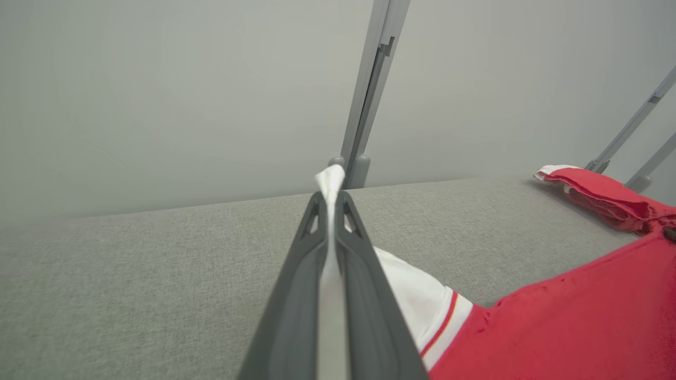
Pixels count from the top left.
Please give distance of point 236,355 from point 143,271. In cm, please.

10.6

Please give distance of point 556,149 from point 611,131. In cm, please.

27.2

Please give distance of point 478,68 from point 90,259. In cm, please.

72.6

